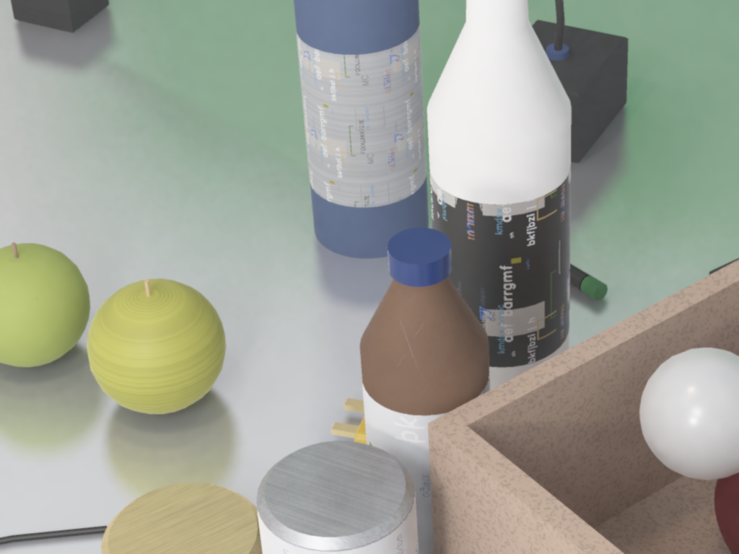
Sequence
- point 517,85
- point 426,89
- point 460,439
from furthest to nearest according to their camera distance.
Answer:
point 426,89, point 517,85, point 460,439

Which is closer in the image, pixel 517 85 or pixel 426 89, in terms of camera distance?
pixel 517 85

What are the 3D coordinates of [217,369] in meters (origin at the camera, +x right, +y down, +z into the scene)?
(-0.087, 0.053, 1.068)

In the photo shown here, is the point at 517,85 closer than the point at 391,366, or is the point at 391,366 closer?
the point at 391,366

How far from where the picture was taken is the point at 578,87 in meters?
1.250

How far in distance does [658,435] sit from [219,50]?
2.131ft

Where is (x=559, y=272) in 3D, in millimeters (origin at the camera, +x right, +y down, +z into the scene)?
(104, -3, 1021)

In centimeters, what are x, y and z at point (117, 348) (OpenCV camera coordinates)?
(-14.1, 4.0, 104.4)

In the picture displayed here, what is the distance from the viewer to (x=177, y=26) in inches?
57.87

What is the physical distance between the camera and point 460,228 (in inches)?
39.15

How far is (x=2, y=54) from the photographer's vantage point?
1.449 metres

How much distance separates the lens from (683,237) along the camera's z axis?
3.938 ft

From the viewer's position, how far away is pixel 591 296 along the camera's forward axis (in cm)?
115.0

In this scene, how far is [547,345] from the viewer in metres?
1.042

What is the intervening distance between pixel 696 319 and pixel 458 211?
5.39 inches

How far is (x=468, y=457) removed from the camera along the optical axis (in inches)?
33.98

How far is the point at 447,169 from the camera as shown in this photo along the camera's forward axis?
0.979 meters

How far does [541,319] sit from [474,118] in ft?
0.440

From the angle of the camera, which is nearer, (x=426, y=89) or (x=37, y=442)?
(x=37, y=442)

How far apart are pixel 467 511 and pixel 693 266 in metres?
0.350

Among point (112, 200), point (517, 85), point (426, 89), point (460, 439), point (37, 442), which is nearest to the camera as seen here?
point (460, 439)

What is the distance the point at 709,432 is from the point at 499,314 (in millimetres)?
175

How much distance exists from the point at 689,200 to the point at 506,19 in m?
0.339
